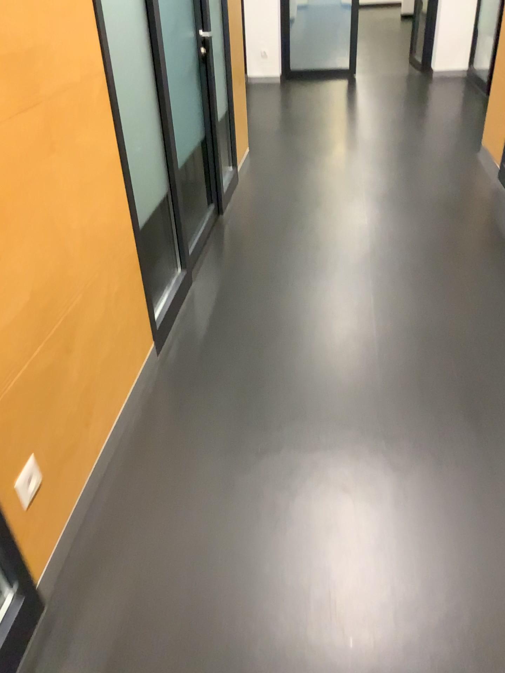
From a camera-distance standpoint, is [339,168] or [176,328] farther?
[339,168]

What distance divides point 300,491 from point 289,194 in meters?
2.51

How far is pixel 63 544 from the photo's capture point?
1517 mm

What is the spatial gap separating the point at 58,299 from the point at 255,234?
200 centimetres

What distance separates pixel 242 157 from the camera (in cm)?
420

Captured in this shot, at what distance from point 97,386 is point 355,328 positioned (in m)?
1.14

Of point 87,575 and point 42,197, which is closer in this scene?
point 42,197

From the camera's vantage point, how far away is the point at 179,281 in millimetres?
2713

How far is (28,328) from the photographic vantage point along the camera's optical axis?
1.29 metres

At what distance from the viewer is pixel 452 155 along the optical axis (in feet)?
14.0

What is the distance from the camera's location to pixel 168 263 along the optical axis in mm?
2438

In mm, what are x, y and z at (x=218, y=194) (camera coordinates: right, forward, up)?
(-223, 3779, 910)

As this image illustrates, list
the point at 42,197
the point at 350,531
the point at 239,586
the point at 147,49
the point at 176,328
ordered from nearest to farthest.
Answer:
the point at 42,197
the point at 239,586
the point at 350,531
the point at 147,49
the point at 176,328

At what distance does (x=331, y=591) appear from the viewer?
1408mm

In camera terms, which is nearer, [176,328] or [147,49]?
[147,49]

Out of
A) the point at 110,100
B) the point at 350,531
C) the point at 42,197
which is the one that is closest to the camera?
the point at 42,197

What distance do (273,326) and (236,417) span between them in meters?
0.58

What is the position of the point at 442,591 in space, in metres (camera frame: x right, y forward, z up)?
(0.47, 1.39, -0.65)

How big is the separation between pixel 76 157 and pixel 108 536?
1.05 metres

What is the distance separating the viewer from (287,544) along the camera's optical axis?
1528 mm

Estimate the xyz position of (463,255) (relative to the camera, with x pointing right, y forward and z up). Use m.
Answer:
(1.13, 2.98, 0.40)

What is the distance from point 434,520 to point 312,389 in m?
0.65

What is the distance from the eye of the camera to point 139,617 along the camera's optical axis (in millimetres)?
1386
